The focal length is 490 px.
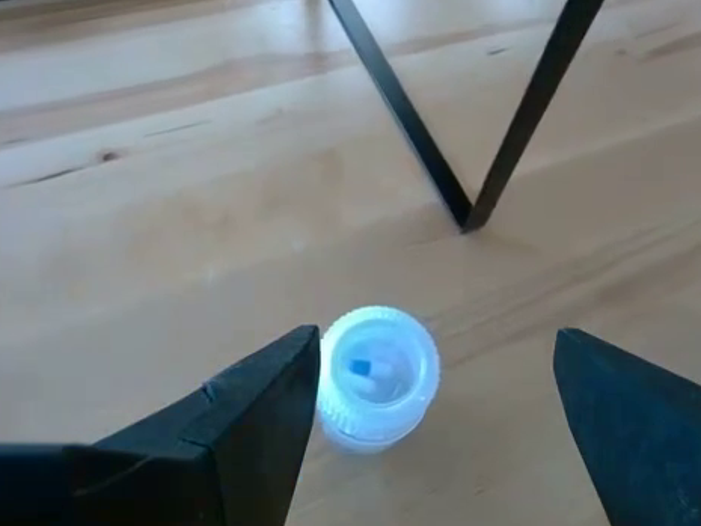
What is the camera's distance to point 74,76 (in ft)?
0.75

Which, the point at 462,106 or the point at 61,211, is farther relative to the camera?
the point at 462,106

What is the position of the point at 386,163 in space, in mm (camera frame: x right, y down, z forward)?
(16, -43, 214)

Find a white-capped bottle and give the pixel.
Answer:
[376, 374]

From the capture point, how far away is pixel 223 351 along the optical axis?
176mm

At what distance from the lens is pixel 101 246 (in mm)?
193

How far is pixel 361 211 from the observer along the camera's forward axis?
0.666 ft

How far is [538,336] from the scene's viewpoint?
181 mm

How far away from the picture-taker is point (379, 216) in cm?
20.2

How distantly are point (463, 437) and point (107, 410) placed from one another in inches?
4.66

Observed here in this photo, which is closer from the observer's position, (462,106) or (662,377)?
(662,377)

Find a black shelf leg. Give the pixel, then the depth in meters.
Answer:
(430, 149), 0.217 meters

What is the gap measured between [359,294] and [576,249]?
0.310 feet

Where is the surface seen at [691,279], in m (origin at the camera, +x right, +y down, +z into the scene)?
(0.146, 0.007, 0.194)

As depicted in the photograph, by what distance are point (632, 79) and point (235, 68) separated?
0.667ft

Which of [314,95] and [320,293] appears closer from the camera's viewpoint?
[320,293]

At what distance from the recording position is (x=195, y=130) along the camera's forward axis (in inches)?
8.60

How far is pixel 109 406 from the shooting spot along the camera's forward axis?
6.61 inches

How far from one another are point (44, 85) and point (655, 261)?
0.904 feet
